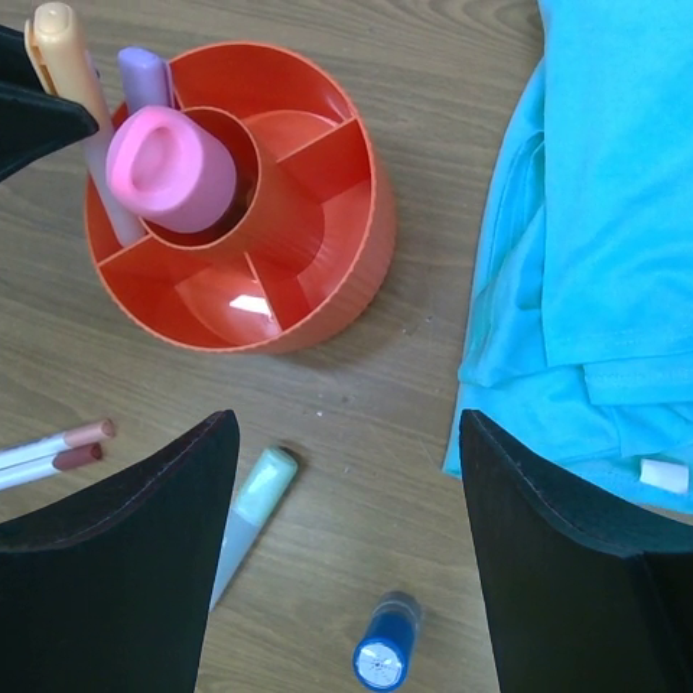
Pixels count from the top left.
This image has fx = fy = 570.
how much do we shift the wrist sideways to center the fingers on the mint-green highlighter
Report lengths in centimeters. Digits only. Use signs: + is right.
-6.3
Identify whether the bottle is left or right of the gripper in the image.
right
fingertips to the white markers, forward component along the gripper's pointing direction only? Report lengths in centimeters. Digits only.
11.7
